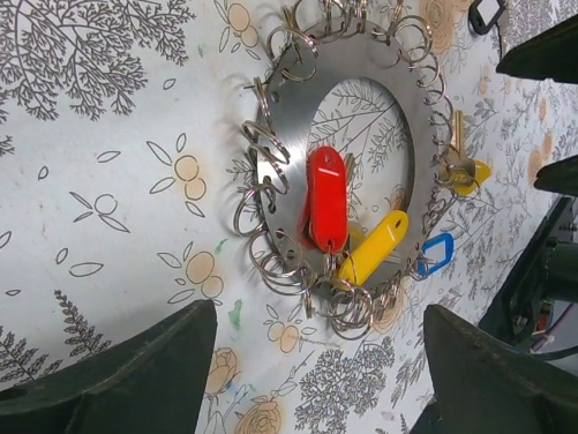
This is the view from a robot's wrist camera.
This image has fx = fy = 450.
Q1. Which direction and how far sideways to align the fingertips with the red-tagged key at pixel (327, 195), in centimetres? Return JSON. Count right as positive.
A1. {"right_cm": 0.3}

Q2. Say whether the arm needs to shift left or right to align with the black-framed tag. Return JSON.
A2. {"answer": "right"}

Q3. Quick one: lateral offset from the jaws to the yellow-tagged key at pixel (374, 247), in centimetres? Return JSON. Use signs: + is right.
A3. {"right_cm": 2.6}

Q4. Would a 10 centimeters advance of the TCP along its approach vector fall short of the yellow-tagged key at pixel (374, 247)? Return JSON.
A4. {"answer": false}

Q5. how far till the fingertips are even with the red-tagged key at pixel (327, 195)
Give it in centimetres. Return JSON.
A5. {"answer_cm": 6.9}

Q6. How far does the hand have to reach forward to get level with the black-framed tag, in centimetres? Return JSON.
A6. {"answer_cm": 25.0}

